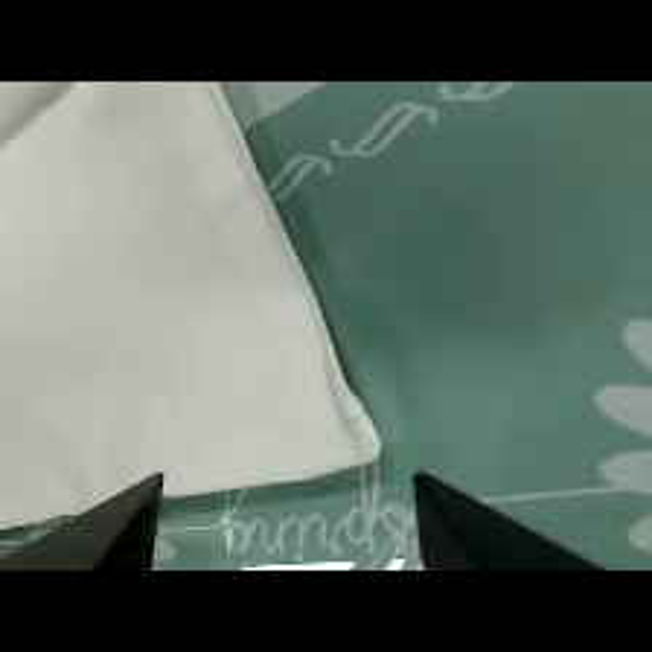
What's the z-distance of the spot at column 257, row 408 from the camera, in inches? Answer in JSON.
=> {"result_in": 10.5}
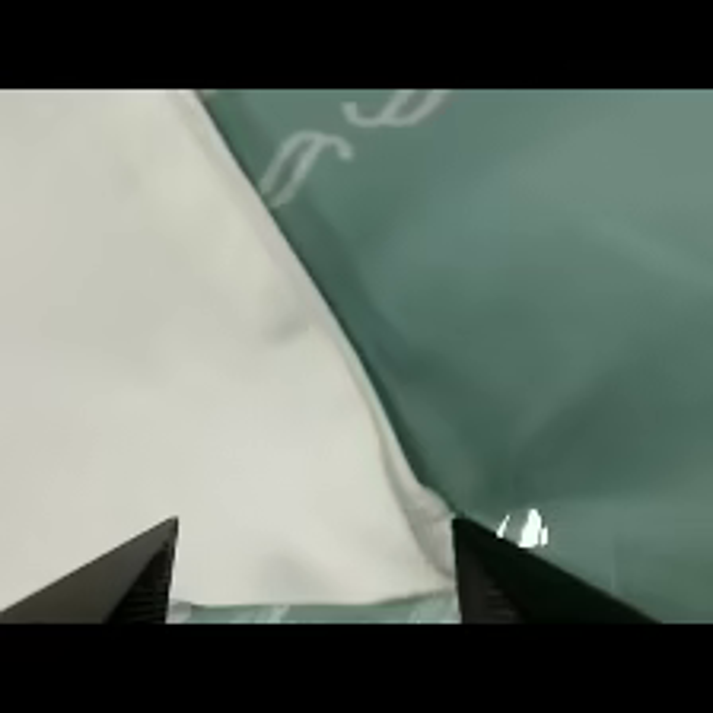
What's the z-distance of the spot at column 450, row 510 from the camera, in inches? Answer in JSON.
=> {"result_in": 7.6}
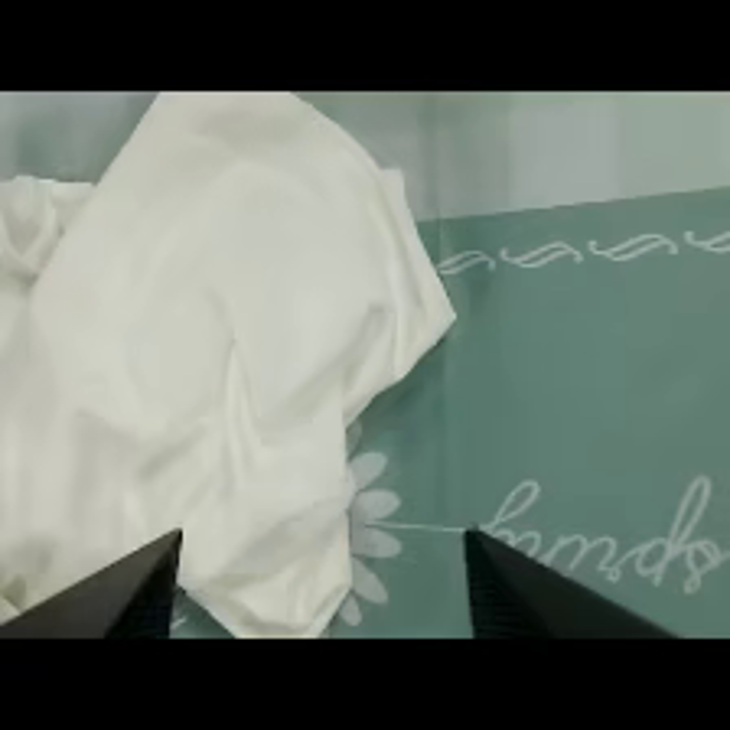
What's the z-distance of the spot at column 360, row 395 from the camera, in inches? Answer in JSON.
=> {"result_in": 13.2}
